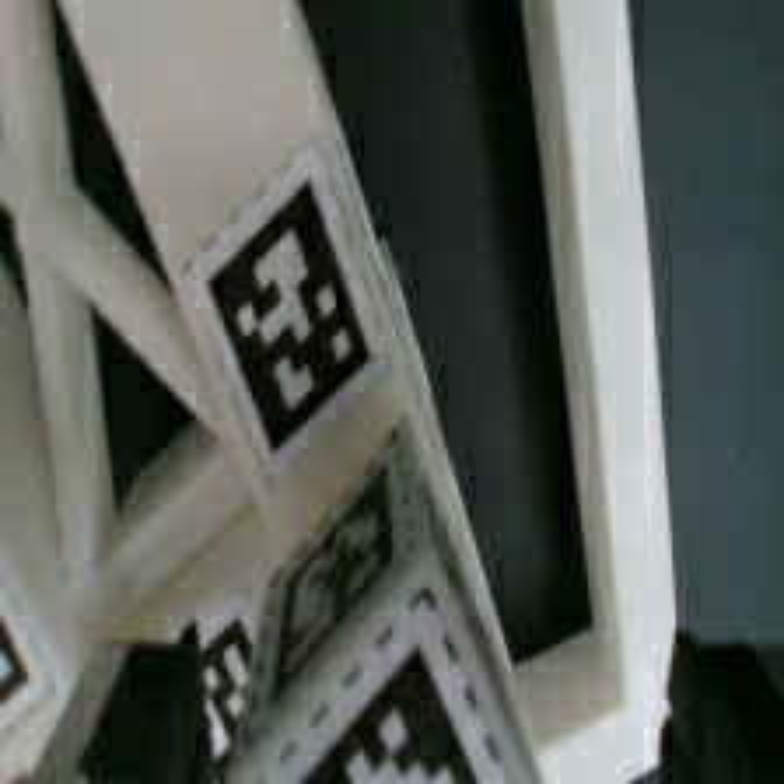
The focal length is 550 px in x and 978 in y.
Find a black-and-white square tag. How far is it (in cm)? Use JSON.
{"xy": [281, 295], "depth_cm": 9.5}
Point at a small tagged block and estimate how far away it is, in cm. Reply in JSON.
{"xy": [372, 666], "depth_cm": 6.7}
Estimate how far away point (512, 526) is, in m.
0.216
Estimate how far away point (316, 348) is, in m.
0.097
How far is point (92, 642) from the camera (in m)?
0.111
